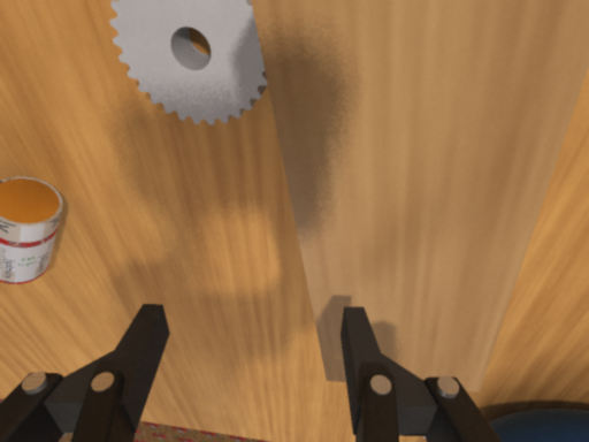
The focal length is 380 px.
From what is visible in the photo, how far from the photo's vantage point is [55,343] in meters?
0.34

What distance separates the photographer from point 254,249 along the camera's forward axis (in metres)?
0.22

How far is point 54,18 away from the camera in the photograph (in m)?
0.15

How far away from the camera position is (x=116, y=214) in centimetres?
21.8

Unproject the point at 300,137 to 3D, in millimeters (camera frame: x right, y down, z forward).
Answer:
(1, -19, 85)

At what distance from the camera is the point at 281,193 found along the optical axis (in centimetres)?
19.0

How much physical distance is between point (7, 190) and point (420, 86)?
211 millimetres

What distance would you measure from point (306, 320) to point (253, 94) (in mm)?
167

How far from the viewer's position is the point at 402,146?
8.3 cm

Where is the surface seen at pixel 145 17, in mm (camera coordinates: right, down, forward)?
(-50, -68, 127)

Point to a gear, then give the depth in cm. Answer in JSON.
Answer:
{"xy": [183, 63], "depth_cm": 13.7}

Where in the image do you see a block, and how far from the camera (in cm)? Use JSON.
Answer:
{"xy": [420, 160], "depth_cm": 8.4}

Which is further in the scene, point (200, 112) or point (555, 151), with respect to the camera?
point (200, 112)

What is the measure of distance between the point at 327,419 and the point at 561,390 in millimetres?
196

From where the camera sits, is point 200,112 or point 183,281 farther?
point 183,281

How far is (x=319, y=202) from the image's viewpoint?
0.316 ft

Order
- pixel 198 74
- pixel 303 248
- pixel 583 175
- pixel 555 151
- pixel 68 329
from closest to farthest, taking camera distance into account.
pixel 555 151, pixel 303 248, pixel 198 74, pixel 583 175, pixel 68 329

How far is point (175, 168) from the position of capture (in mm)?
189

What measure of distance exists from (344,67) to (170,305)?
0.24 m

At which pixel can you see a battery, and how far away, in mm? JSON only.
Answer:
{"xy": [27, 228], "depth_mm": 190}
